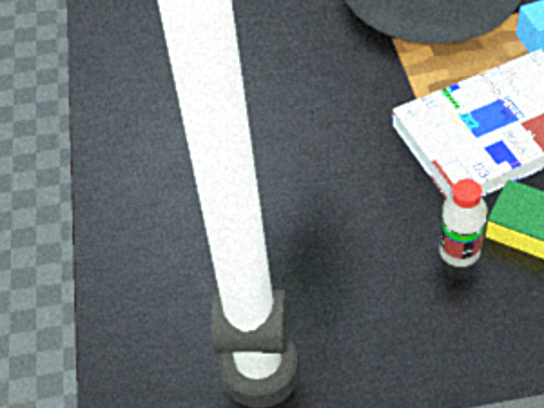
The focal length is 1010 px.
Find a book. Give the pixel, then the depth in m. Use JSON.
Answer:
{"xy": [499, 126], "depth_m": 1.161}

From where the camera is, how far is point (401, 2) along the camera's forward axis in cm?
133.0

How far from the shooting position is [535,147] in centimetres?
113.8

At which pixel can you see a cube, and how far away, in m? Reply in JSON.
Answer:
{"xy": [543, 26], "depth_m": 1.225}

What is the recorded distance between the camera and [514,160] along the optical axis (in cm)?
113.0

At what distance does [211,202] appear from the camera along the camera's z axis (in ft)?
2.546

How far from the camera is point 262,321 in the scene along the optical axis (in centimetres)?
90.8

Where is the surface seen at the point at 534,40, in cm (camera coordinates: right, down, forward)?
(32.7, -20.5, 124.1)

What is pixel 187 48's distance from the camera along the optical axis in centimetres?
65.3

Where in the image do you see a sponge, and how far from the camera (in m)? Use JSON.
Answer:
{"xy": [535, 222], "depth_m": 1.067}

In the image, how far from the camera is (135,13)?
4.460 ft

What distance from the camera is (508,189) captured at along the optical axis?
1096 mm
